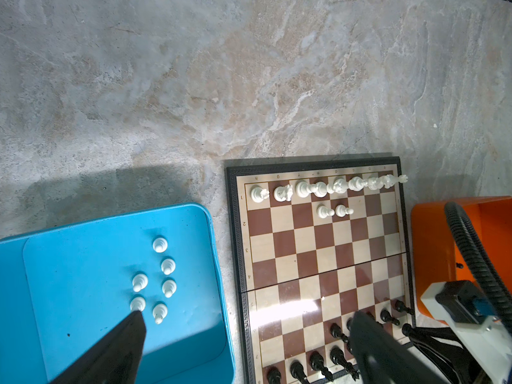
**If I poke the left side of the black pawn at <316, 360>, as seen in the image, does it move closer to the white pawn at <160, 311>?**
No

**Right or left: which direction should I push the blue tray at <54, 277> to widen its gap from the photo's centre line?**
Left

